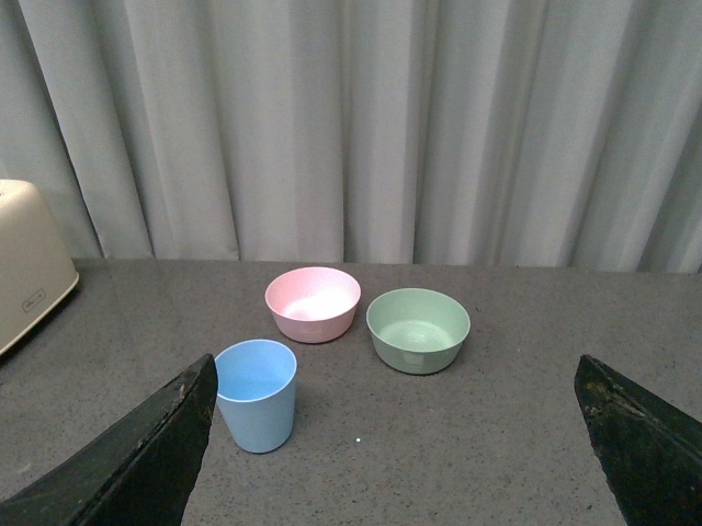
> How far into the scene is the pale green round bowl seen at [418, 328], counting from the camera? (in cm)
55.0 cm
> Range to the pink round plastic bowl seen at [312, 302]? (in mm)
601 mm
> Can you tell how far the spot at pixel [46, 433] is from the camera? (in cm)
42.3 cm
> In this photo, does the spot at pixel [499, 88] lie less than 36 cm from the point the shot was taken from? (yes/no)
no
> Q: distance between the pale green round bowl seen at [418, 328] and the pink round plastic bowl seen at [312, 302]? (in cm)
15.0 cm
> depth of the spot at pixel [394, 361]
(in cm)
48.4 cm
